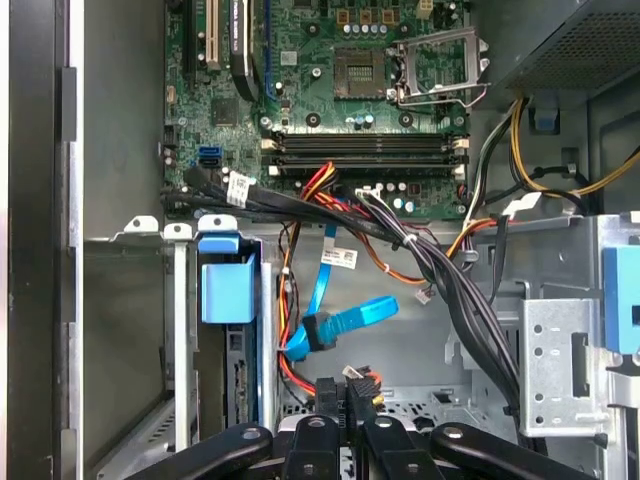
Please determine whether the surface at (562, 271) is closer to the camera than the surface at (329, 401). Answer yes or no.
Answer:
no
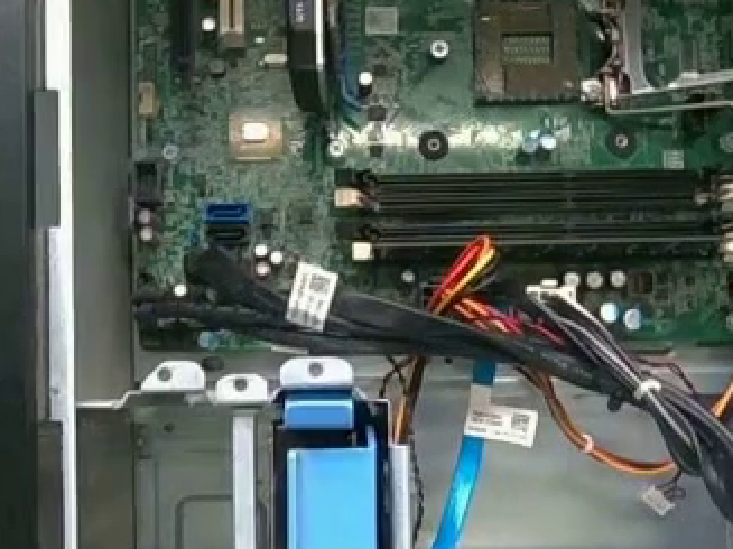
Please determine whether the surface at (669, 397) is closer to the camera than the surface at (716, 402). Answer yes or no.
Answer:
yes
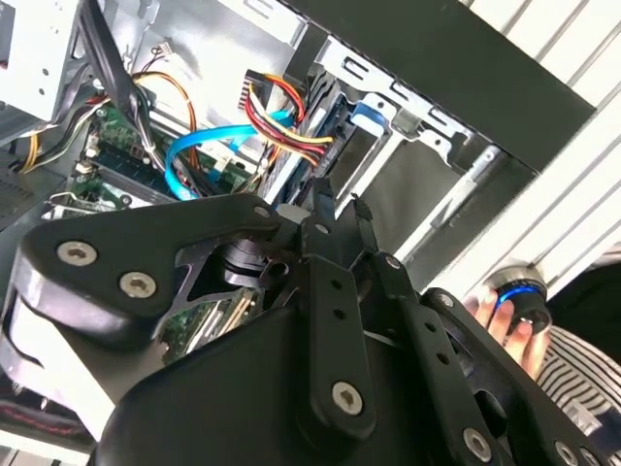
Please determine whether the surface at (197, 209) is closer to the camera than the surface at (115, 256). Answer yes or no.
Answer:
no
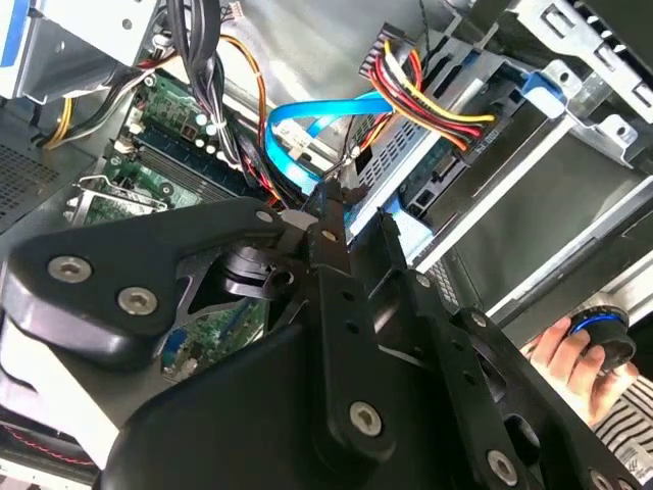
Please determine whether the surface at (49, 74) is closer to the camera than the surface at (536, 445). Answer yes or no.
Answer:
no
